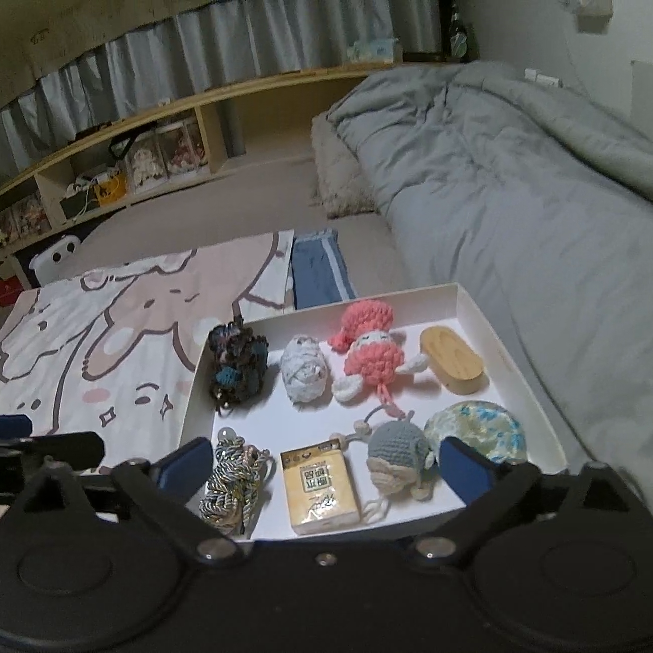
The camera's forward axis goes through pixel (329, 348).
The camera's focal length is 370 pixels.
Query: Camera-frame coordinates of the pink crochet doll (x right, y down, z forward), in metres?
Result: (0.040, 0.003, 0.360)
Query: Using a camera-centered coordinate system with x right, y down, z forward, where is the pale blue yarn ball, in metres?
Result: (-0.025, 0.025, 0.366)
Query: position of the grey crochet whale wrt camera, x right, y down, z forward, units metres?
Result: (0.051, 0.080, 0.274)
